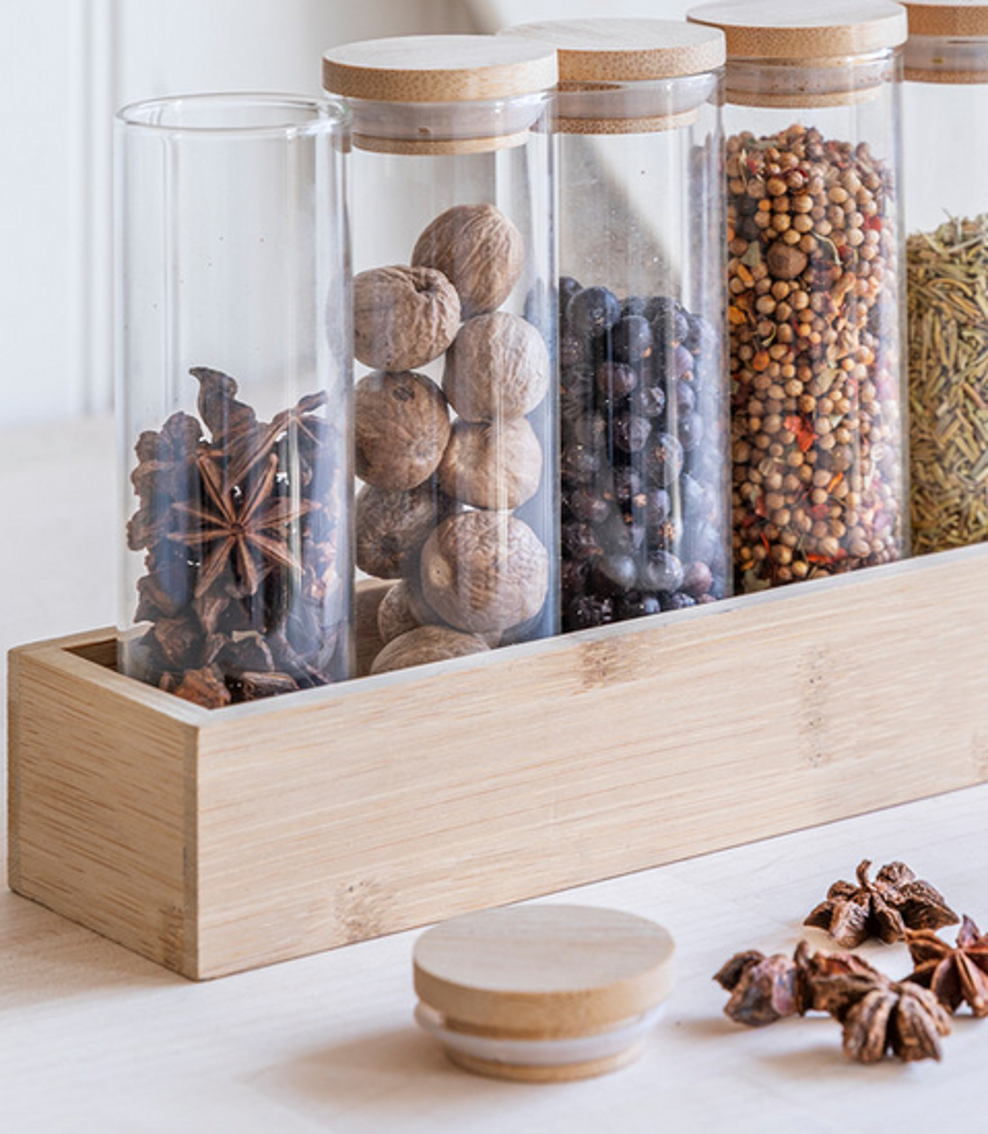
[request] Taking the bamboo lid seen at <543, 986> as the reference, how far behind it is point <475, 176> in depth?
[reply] 0.087 metres
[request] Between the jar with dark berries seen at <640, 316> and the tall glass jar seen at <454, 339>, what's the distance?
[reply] 0.048 metres
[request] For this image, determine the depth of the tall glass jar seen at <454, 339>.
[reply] 0.602 metres
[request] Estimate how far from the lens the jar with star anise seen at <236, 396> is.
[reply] 0.589 metres
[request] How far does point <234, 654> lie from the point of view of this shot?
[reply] 0.584 metres
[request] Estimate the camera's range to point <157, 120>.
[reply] 0.595 metres
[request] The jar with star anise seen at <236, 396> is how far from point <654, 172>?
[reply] 0.108 metres
